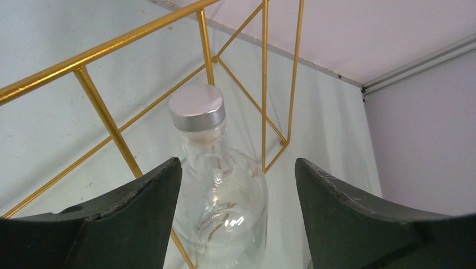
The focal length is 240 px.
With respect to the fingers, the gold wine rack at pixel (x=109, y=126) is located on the left.
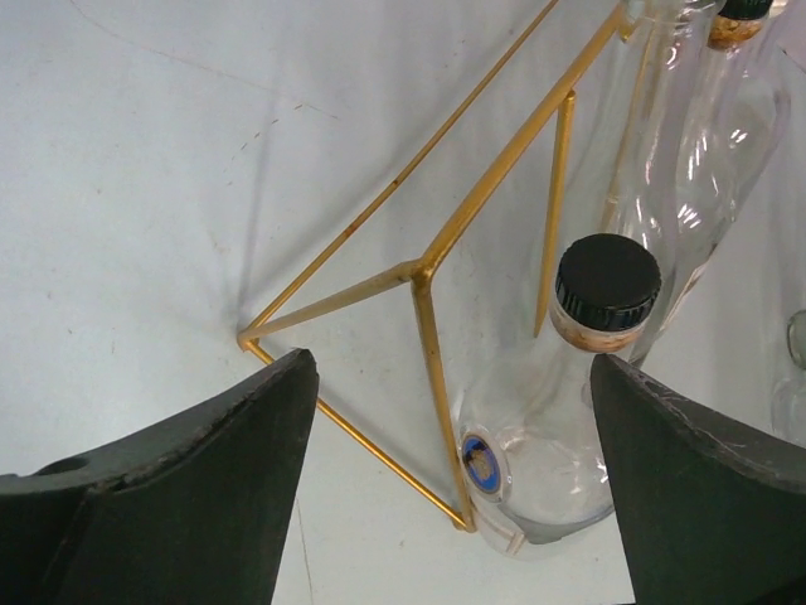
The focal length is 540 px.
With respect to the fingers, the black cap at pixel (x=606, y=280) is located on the right.
